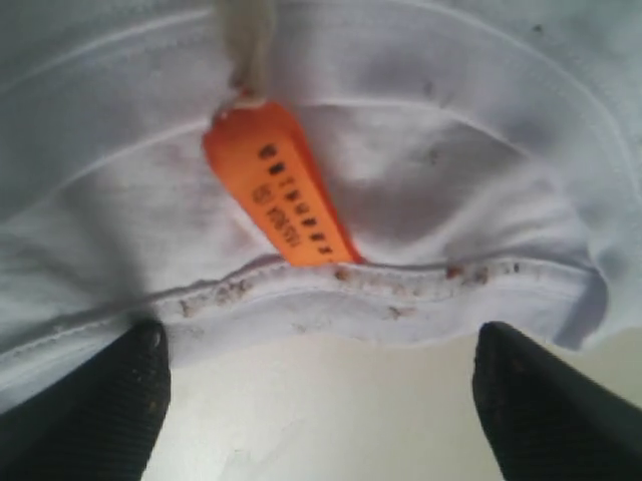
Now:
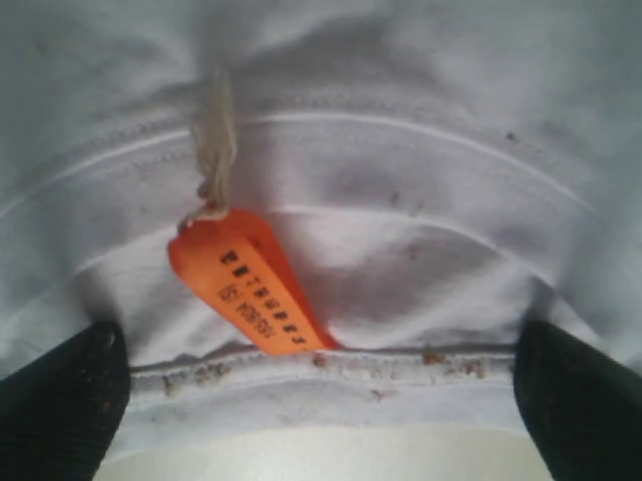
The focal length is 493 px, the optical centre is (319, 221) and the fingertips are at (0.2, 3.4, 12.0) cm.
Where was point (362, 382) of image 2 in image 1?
[382, 298]
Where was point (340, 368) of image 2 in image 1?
[361, 282]
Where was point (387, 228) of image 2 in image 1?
[409, 133]
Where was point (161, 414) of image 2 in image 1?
[175, 334]
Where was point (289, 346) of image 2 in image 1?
[314, 256]
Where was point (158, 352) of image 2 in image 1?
[174, 276]
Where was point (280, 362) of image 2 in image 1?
[302, 274]
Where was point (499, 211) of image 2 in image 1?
[521, 108]
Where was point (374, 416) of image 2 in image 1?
[390, 334]
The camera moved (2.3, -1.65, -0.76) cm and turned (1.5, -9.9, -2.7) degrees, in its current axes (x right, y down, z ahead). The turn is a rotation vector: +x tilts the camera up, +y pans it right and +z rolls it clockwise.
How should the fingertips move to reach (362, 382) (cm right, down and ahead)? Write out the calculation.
Match in image 1: (382, 298)
Lens distortion: small
Corrected for the turn = (382, 298) rotated by (-1.5, 9.9, 2.7) degrees = (468, 320)
Disparity in x = 468 - 362 = 106 px
Pixels from centre = 468 - 319 = 149 px
Depth = (focal length × move right - pixels from centre × move ahead) / disparity = (493 × 2.3 - 149 × (-0.76)) / 106 = (1133.9 - (-113.24)) / 106 = 1247.14 / 106 = 11.8 cm
Right of the camera = (x - centre x) × depth / focal length = (362 - 319) × 11.8 / 493 = 1.0 cm
Down from the camera = (y - centre y) × depth / focal length = (382 - 221) × 11.8 / 493 = 3.9 cm
From the fingertips = (right, down, depth) - fingertips = (1.0, 3.9, 11.8) - (0.2, 3.4, 12.0) = (0.8, 0.5, -0.2) cm
If I closed now, would that point be between the fingertips? yes
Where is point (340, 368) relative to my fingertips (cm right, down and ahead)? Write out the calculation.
Match in image 1: (361, 282)
Lens distortion: small
Corrected for the turn = (361, 282) rotated by (-1.5, 9.9, 2.7) degrees = (446, 301)
Disparity in x = 446 - 340 = 106 px
Pixels from centre = 446 - 319 = 127 px
Depth = (focal length × move right - pixels from centre × move ahead) / disparity = (493 × 2.3 - 127 × (-0.76)) / 106 = (1133.9 - (-96.52)) / 106 = 1230.42 / 106 = 11.6 cm
Right of the camera = (x - centre x) × depth / focal length = (340 - 319) × 11.6 / 493 = 0.5 cm
Down from the camera = (y - centre y) × depth / focal length = (368 - 221) × 11.6 / 493 = 3.5 cm
From the fingertips = (right, down, depth) - fingertips = (0.5, 3.5, 11.6) - (0.2, 3.4, 12.0) = (0.3, 0.1, -0.4) cm
If I closed now, would that point be between the fingertips? yes
